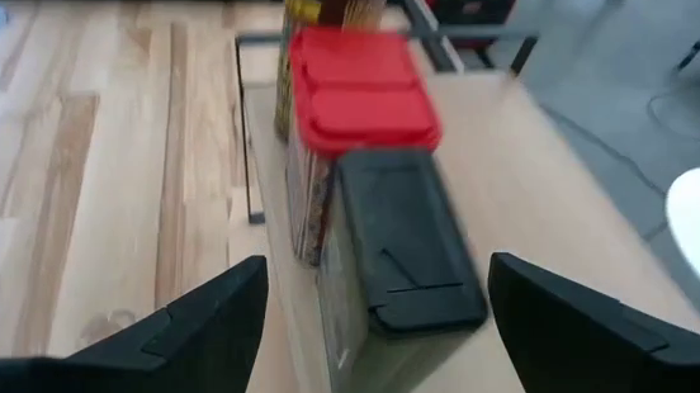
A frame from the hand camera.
true distance the spot at pixel <495, 22> to the spot at pixel <625, 61> - 889 millimetres
distance camera to the spot at pixel <491, 283> - 106 millimetres
estimated 3D distance, the spot at pixel <502, 288> to the spot at pixel <449, 278> - 13 millimetres
sensor-to-spot at pixel <495, 22> distance - 2054 millimetres
the spot at pixel <425, 118> z distance from camera - 137 millimetres
the spot at pixel <641, 190> depth value - 1712 millimetres
the spot at pixel <625, 61> depth value - 2341 millimetres
distance between the spot at pixel <425, 118> and the spot at pixel <641, 190> - 1965 millimetres
